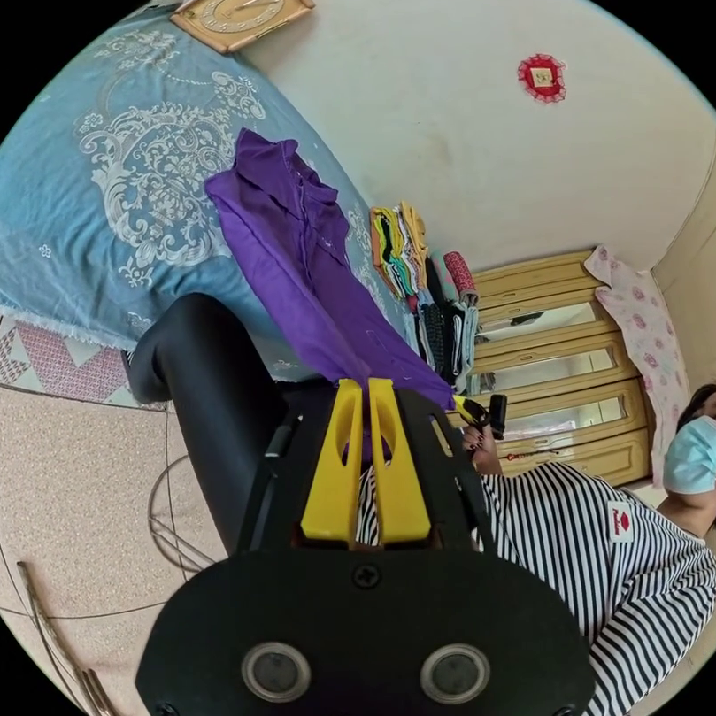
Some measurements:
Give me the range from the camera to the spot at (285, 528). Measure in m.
0.056 metres
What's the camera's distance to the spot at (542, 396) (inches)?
61.3 inches
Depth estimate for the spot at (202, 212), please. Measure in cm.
36.3 centimetres
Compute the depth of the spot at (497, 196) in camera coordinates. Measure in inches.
50.7 inches
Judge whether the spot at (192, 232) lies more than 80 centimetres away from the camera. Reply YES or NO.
NO
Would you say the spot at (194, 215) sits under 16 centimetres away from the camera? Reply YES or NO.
NO
